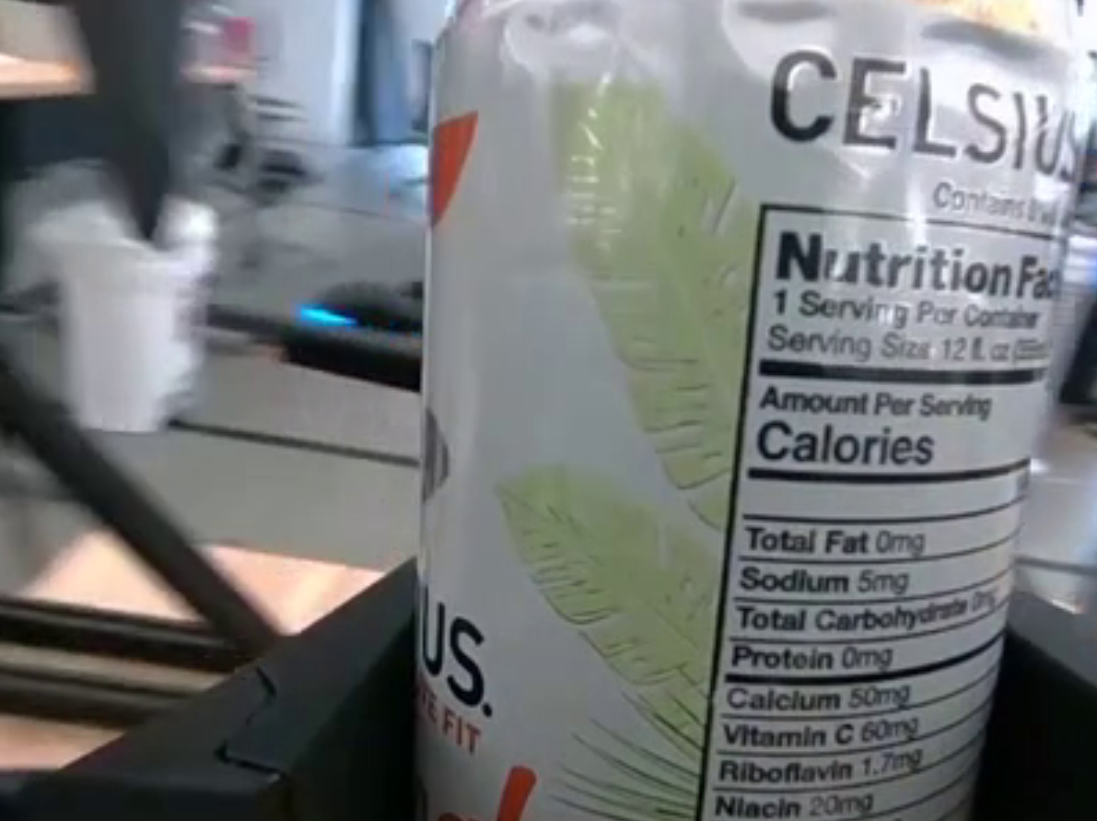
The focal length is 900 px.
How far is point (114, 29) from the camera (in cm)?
14.3
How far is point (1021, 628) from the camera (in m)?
0.082
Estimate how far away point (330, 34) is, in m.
4.072
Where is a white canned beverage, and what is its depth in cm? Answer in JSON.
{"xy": [761, 131], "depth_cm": 6.0}
